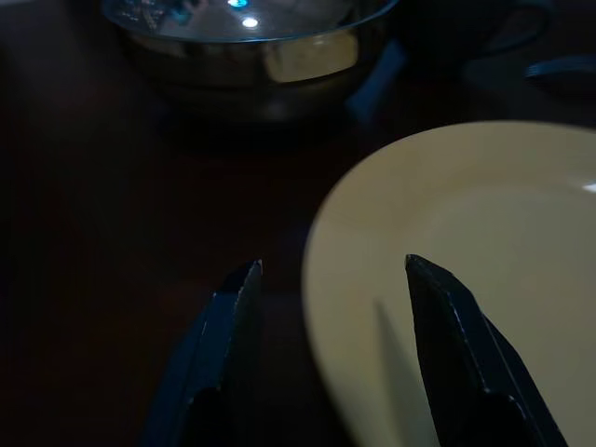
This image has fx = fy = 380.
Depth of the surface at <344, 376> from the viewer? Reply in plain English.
The surface at <344, 376> sits 4.5 inches from the camera.

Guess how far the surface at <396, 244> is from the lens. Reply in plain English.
The distance from the camera to the surface at <396, 244> comes out to 6.8 inches.

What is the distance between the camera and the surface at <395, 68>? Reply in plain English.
Measured from the camera, the surface at <395, 68> is 12.4 inches away.

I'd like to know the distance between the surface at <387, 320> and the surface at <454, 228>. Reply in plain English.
The distance of the surface at <387, 320> from the surface at <454, 228> is about 2.7 inches.

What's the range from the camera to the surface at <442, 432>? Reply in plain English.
The range from the camera to the surface at <442, 432> is 3.1 inches.

